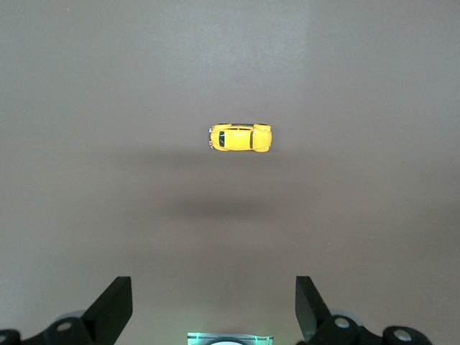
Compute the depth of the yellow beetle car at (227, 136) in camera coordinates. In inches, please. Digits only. 18.3
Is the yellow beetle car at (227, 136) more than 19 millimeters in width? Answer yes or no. Yes
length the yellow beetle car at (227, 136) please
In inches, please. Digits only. 4.2
